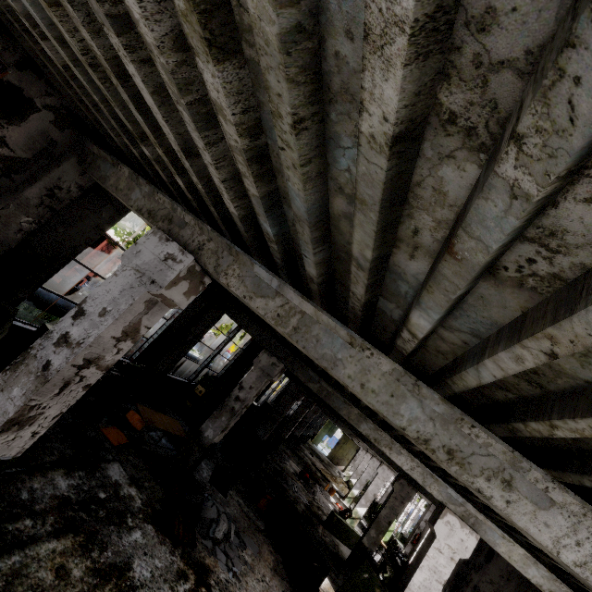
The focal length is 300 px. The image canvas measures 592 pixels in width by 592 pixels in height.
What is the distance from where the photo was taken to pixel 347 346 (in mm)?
2812

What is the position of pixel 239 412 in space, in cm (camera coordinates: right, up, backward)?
(-164, -336, -855)

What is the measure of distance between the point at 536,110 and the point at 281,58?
930 mm

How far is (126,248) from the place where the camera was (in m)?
12.7

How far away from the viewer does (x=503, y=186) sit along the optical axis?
967mm

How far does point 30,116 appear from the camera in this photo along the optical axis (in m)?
4.24

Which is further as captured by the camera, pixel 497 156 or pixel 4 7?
pixel 4 7

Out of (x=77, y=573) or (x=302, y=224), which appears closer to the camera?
(x=302, y=224)

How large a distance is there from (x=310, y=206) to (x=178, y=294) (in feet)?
7.58

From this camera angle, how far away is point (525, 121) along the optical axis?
0.80m

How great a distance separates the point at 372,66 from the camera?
96cm

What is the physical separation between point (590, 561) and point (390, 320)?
6.88ft

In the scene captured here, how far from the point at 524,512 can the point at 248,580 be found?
6.71 m

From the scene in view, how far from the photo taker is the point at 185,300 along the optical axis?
148 inches

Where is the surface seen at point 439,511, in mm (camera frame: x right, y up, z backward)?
(3415, -5128, -7027)

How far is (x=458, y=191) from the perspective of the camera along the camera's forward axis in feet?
4.24

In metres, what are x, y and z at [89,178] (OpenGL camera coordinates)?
(-3.51, 2.00, -5.03)

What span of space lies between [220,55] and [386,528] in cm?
1502

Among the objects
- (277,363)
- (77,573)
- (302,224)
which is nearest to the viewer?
(302,224)

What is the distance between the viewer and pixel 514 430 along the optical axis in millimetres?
2387

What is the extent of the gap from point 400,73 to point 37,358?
161 inches

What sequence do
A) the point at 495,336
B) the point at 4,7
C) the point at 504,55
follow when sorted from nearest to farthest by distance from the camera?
the point at 504,55, the point at 495,336, the point at 4,7

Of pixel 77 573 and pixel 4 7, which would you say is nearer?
pixel 4 7
